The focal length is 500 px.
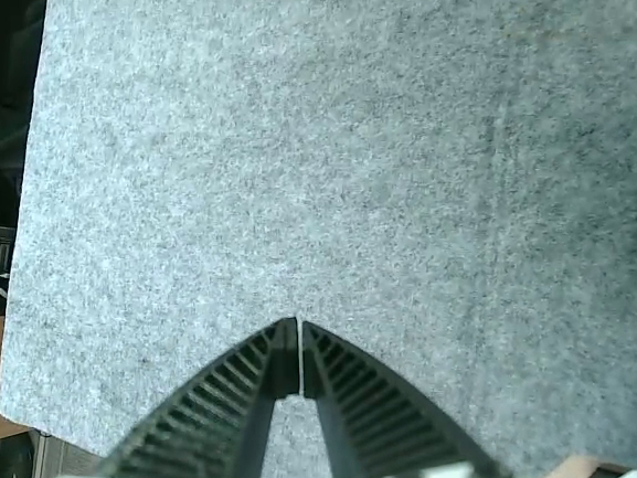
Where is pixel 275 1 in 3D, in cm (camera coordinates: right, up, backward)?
(-2.8, 15.3, -32.5)

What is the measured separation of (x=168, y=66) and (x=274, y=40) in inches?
3.51

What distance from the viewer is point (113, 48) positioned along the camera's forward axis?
15.40 inches

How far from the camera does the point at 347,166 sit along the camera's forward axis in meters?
0.293

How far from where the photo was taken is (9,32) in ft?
2.074

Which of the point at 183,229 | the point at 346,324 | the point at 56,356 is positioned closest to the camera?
the point at 346,324

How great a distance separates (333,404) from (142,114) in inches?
12.81

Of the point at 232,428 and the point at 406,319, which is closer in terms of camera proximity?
the point at 232,428

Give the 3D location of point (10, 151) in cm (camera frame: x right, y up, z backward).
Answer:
(-52.1, 14.7, -85.6)

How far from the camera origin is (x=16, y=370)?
0.413 m

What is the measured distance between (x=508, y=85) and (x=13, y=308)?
41.2 centimetres

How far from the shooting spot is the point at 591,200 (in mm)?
235

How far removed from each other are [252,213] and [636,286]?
214 millimetres

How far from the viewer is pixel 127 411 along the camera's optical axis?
0.356 m

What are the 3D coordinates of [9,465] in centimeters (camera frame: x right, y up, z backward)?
(-80.0, -58.6, -128.8)

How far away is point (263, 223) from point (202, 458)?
0.238 meters

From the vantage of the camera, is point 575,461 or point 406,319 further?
point 406,319

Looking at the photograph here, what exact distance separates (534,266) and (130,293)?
272 mm

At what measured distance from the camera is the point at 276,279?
31.0 centimetres

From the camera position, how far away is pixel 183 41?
35.8 centimetres

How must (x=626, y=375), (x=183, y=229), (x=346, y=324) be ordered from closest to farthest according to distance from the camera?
(x=626, y=375)
(x=346, y=324)
(x=183, y=229)

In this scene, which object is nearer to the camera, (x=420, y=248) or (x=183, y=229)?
(x=420, y=248)

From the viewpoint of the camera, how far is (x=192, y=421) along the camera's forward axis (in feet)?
0.312
